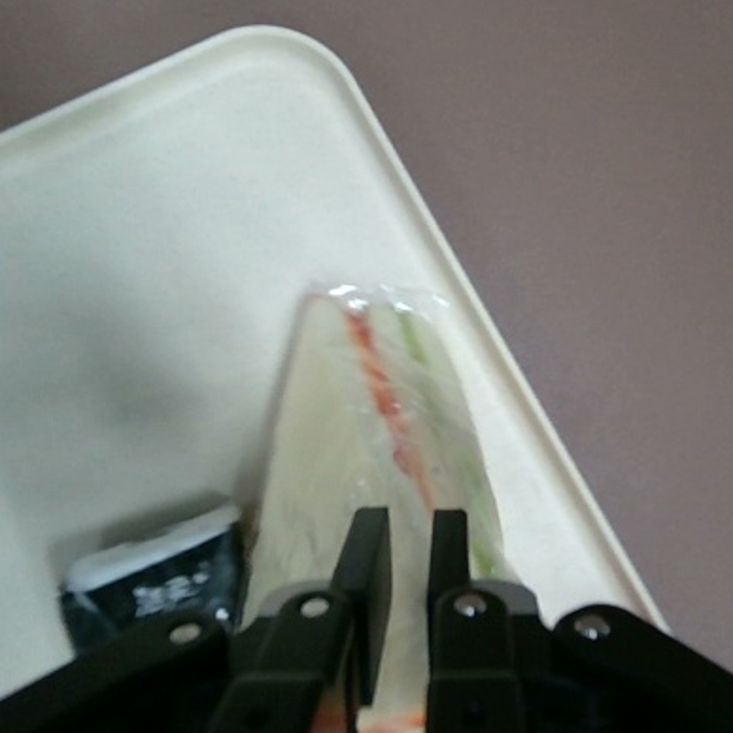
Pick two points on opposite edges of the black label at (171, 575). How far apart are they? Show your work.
Actual size ≈ 5.4 cm
Edge pixels: (58, 595), (243, 563)
Size in pixels = sqrt((243 - 58)^2 + (595 - 563)^2) = 188 px
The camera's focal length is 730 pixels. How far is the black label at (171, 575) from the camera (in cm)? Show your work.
Depth = focal length * actual size / size in pixels = 730 * 5.4 / 188 = 21.0 cm
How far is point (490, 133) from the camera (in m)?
0.29
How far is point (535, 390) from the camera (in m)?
0.29
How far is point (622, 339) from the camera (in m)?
0.30
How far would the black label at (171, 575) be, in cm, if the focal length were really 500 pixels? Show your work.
Depth = focal length * actual size / size in pixels = 500 * 5.4 / 188 = 14.4 cm
